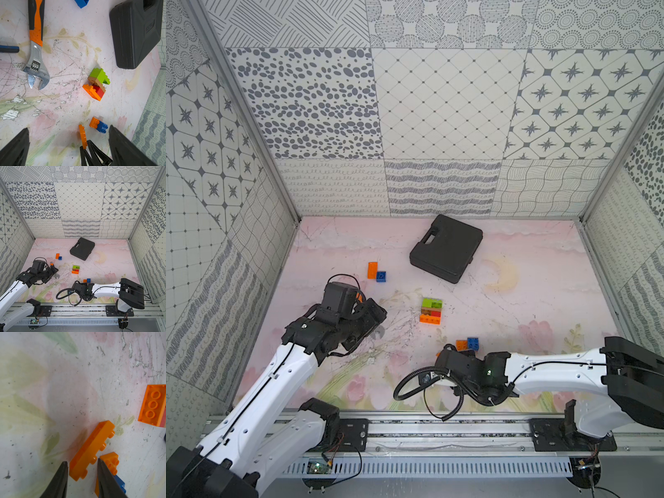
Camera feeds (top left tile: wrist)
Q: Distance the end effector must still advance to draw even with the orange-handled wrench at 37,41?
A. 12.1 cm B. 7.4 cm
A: A.
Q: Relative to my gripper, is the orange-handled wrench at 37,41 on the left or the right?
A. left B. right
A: A.
